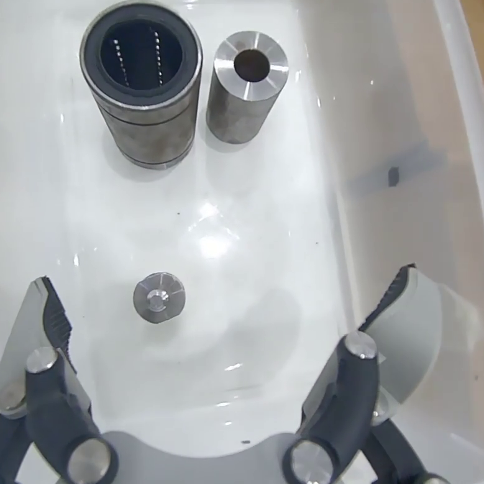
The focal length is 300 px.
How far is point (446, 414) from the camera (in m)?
0.13
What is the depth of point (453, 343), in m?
0.12
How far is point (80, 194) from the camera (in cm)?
18.6
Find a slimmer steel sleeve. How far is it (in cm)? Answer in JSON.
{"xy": [245, 89], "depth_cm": 14.5}
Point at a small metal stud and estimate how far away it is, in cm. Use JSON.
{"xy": [160, 296], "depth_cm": 14.1}
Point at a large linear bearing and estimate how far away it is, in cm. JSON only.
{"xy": [143, 105], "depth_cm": 12.3}
